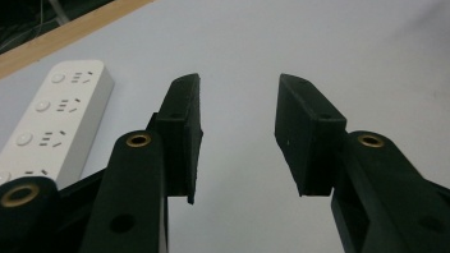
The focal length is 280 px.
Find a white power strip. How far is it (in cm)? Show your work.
Pixel: (45, 151)
Edges: (14, 131), (81, 172)
Size in pixels = sqrt((81 - 14)^2 + (172 - 131)^2) = 79 px
Real size: about 8.0 cm
Distance from the camera = focal length * real size / size in pixels = 280 * 8.0 / 79 = 28.4 cm
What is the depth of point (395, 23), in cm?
38.3
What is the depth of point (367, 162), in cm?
6.7
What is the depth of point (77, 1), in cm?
189.1
